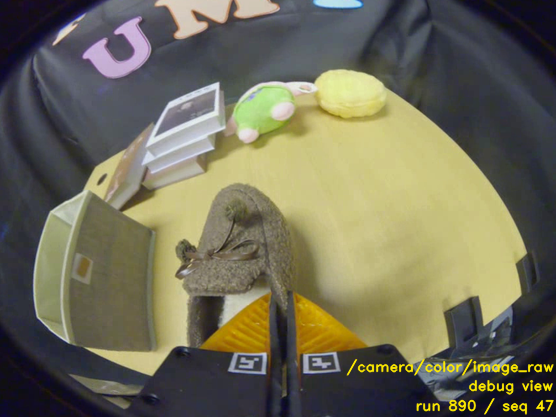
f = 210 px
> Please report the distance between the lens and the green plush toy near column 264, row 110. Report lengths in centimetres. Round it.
Around 39 cm.
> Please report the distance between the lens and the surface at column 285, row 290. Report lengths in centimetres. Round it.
The camera is 13 cm from the surface at column 285, row 290.
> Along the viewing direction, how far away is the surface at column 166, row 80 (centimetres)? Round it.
I'd say 58 cm.
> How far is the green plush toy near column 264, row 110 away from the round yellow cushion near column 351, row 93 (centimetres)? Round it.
roughly 19 cm
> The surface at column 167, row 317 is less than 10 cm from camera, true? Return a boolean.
False
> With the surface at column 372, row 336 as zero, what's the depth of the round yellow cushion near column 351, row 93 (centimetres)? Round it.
17 cm, approximately.
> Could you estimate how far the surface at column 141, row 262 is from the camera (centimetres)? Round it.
Estimated at 31 cm.
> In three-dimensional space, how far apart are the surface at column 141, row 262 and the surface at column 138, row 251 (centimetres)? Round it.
Somewhere around 2 cm.
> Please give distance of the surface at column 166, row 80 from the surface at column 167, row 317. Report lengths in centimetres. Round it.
About 85 cm, straight-line.
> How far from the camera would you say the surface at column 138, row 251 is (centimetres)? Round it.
It's roughly 31 cm from the lens.
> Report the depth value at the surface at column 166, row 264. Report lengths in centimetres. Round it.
34 cm.
